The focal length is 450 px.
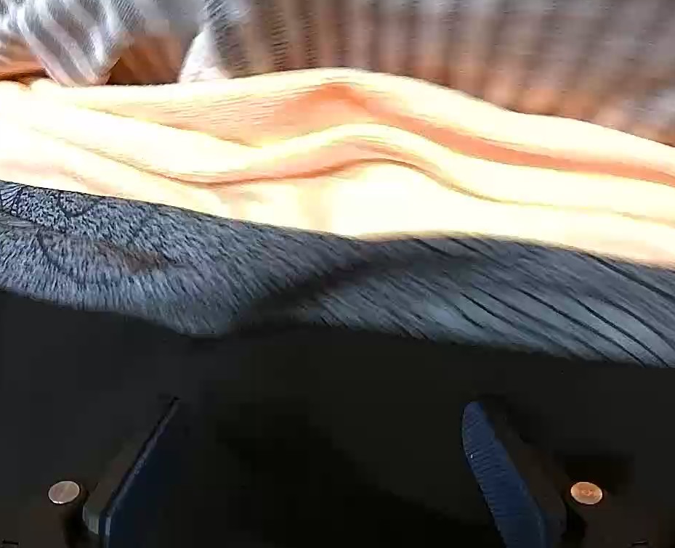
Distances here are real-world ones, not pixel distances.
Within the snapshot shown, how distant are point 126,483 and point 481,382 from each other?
0.341 feet

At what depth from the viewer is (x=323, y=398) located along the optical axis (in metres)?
0.139

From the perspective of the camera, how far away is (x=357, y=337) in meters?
0.144

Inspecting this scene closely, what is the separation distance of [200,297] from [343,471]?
7.5 centimetres

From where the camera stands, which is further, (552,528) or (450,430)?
(450,430)

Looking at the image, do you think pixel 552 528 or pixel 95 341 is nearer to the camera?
pixel 552 528

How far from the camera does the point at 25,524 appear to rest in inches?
2.39

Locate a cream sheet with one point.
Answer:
(321, 165)

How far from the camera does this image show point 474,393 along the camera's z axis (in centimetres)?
13.2

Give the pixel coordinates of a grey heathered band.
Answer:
(103, 238)

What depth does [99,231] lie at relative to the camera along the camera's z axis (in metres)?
0.157

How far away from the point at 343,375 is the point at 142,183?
0.099m

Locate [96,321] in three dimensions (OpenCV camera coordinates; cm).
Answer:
(-9.6, 1.9, 16.0)

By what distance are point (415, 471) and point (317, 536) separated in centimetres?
3.7

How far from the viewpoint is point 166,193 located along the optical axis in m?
0.151

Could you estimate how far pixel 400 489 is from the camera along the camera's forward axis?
125 mm

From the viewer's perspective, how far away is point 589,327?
128mm

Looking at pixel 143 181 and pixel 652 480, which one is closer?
pixel 652 480

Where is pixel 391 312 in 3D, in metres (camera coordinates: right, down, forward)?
(0.017, 0.012, 0.143)
